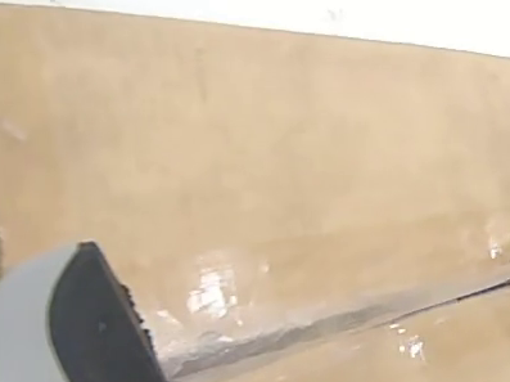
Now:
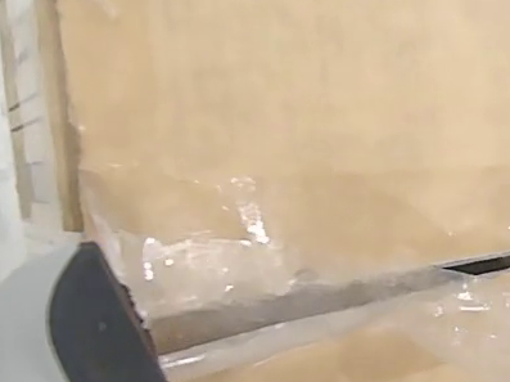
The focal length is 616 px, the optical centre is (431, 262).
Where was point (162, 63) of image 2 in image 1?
[69, 173]
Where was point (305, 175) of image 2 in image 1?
[204, 251]
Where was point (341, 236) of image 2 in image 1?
[241, 299]
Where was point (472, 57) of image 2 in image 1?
[358, 132]
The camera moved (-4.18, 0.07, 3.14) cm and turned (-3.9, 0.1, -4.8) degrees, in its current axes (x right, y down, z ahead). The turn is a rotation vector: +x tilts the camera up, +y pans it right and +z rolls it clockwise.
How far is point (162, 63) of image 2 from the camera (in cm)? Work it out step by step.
Same point in image 1: (69, 173)
Lens distortion: too large to triangulate
Depth by eye ≈ 15.5 cm
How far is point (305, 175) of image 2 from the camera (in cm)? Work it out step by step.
Same point in image 1: (204, 251)
Lens distortion: small
With the camera's turn undone = (204, 251) rotated by (3.9, -0.1, 4.8) degrees = (205, 190)
Disparity in x = 205 − 305 = -100 px
Pixels from centre = 205 − 431 = -226 px
Depth = (focal length × move right − pixels from centre × move ahead) / disparity = (616 × (-4.18) − (-226) × 3.14) / (-100) = (-2574.88 − (-709.64)) / (-100) = -1865.24 / (-100) = 18.7 cm
